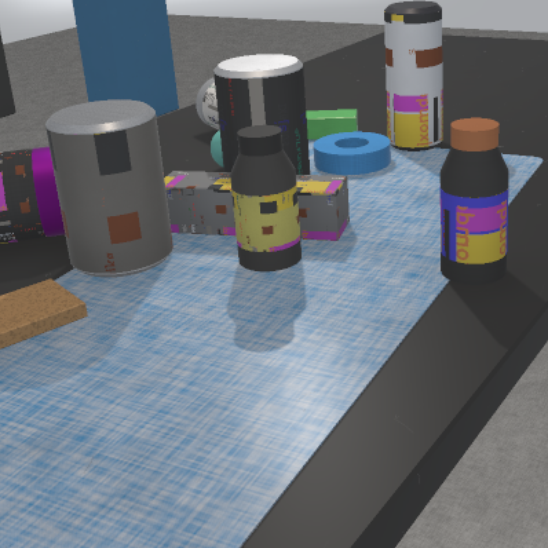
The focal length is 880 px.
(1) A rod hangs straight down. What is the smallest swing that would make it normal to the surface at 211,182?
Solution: 1°
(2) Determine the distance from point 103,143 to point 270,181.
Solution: 11.1 centimeters
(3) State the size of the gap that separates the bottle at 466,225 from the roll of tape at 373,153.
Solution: 19.7 centimeters
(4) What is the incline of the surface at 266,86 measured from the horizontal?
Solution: 90°
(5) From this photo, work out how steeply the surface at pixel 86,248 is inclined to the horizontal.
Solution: 90°
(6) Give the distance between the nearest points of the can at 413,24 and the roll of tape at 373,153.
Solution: 1.5 centimeters
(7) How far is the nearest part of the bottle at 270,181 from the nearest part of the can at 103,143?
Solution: 5.0 centimeters
